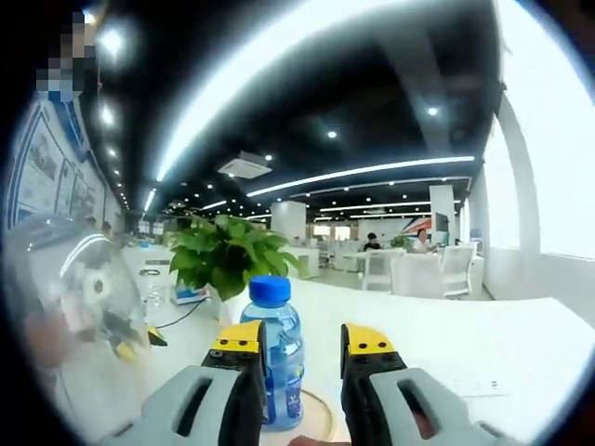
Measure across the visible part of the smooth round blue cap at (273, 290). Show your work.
Actual span ~ 3.8 cm
Edge pixels: (249, 290), (290, 290)
Apparent span = 290 - 249 = 41 px
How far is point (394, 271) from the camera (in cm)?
112.1
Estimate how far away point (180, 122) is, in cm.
232.0
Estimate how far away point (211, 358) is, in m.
0.063
